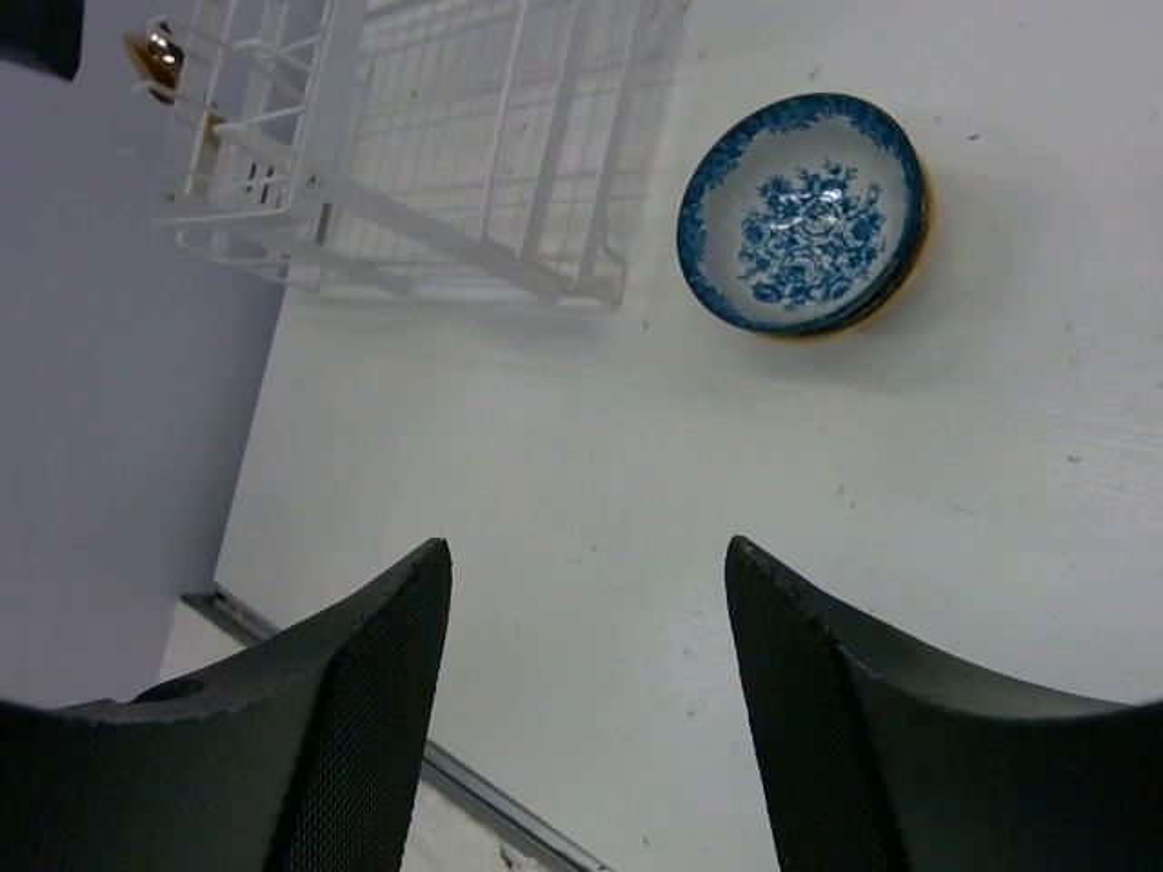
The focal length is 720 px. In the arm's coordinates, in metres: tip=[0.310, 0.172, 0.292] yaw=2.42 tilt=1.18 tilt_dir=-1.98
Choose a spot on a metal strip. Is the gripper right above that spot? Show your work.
Metal strip: at (491, 807)
Where the gripper would land: (914, 569)
Offset right in the image ≈ -0.297 m
Offset up in the image ≈ -0.162 m
Image right, in the arm's axes = (cos(yaw), sin(yaw)) = (cos(2.42), sin(2.42)) = (-0.751, 0.661)
Image up, in the arm's axes = (-sin(yaw), cos(yaw)) = (-0.661, -0.751)
Move = offset right × image right + offset up × image up = -0.297 × (-0.751, 0.661) + (-0.162) × (-0.661, -0.751) = (0.330, -0.075) m
New position = tip + move = (0.310, 0.172) + (0.330, -0.075) = (0.640, 0.097) m
Length of the move = √(0.330² + (-0.075)²) = 0.338 m
Lined up (within 0.02 m)? 0.338 ≥ 0.02, so no
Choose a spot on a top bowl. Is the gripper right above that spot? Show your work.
Top bowl: at (802, 217)
Where the gripper would land: (914, 569)
Offset right in the image ≈ -0.032 m
Offset up in the image ≈ 0.188 m
Image right, in the arm's axes = (cos(yaw), sin(yaw)) = (cos(2.42), sin(2.42)) = (-0.751, 0.661)
Image up, in the arm's axes = (-sin(yaw), cos(yaw)) = (-0.661, -0.751)
Move = offset right × image right + offset up × image up = -0.032 × (-0.751, 0.661) + 0.188 × (-0.661, -0.751) = (-0.100, -0.162) m
New position = tip + move = (0.310, 0.172) + (-0.100, -0.162) = (0.210, 0.010) m
Length of the move = √((-0.100)² + (-0.162)²) = 0.190 m
Lined up (within 0.02 m)? 0.190 ≥ 0.02, so no
